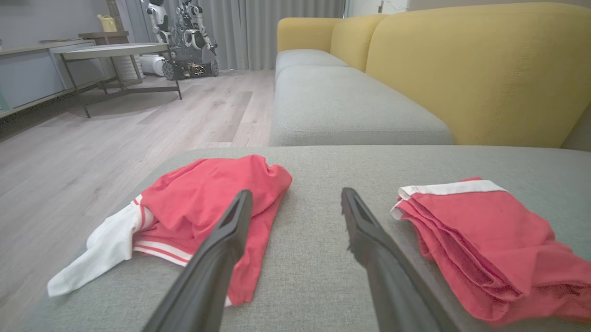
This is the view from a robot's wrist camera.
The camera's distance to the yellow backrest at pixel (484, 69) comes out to 61.4 cm.
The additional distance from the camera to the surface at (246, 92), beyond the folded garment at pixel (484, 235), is 209.2 cm.
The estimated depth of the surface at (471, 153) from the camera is 44.6 cm.
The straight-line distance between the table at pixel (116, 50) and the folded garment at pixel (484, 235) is 220.3 cm.
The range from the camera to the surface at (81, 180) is 100.1 cm.
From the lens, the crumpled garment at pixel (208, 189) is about 26.1 cm away.
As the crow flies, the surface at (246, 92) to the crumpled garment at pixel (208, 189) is 225.7 cm.
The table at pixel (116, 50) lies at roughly 154.9 cm from the camera.
